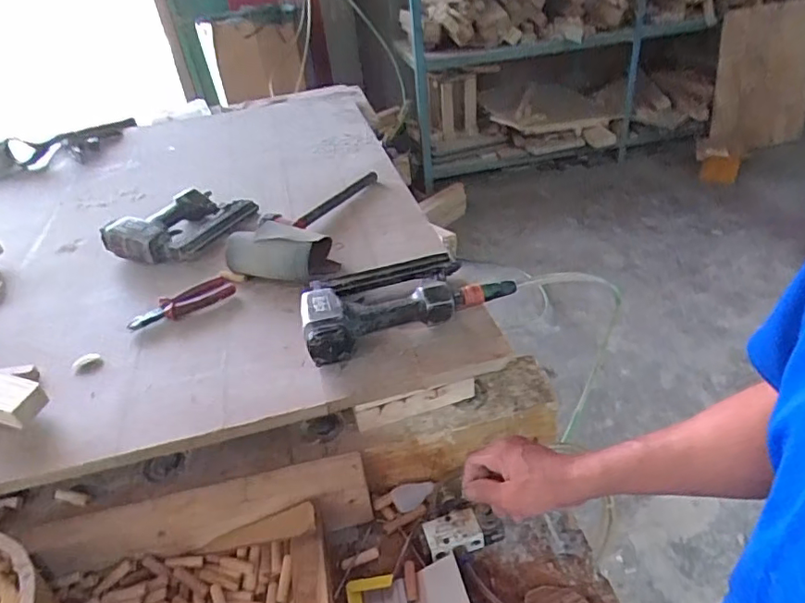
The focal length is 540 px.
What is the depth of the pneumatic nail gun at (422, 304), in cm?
75.6
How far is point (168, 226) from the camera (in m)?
0.966
